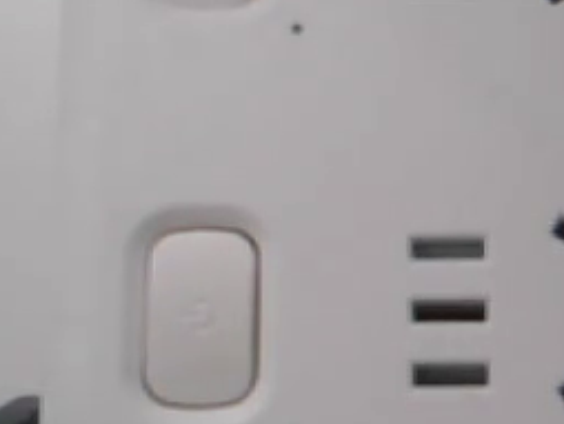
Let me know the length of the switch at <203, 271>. 1.8 centimeters.
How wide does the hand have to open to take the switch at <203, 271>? 1.1 centimeters.
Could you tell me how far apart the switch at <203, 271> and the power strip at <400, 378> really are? 2.3 centimeters.
